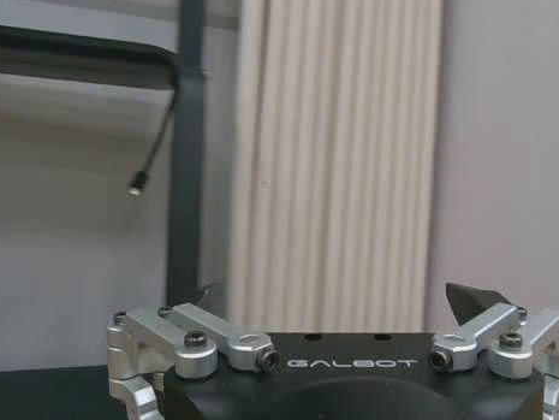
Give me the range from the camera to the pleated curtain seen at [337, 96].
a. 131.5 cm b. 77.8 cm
b
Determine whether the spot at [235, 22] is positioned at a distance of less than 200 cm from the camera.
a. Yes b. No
a
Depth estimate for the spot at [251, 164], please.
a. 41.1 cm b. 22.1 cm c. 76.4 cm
c
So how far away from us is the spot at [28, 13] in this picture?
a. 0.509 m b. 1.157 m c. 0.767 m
c
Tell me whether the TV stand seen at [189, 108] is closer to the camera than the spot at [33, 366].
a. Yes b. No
a
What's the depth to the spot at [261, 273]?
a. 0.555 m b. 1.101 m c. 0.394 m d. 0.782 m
d
